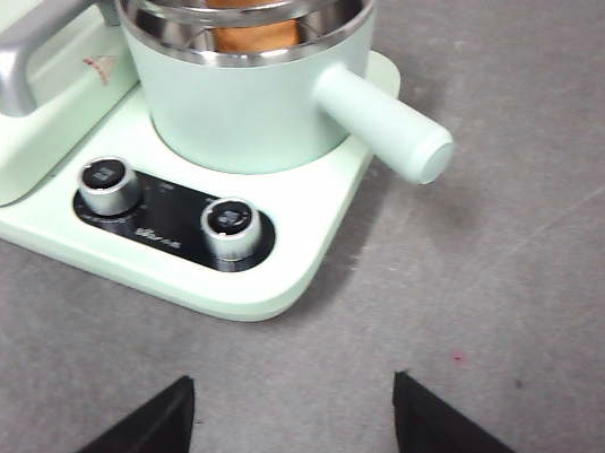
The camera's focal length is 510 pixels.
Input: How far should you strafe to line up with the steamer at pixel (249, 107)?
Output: Left by 24mm
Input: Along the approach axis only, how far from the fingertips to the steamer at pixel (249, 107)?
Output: About 201mm
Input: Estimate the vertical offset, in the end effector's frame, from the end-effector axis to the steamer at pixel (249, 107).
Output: Up by 53mm
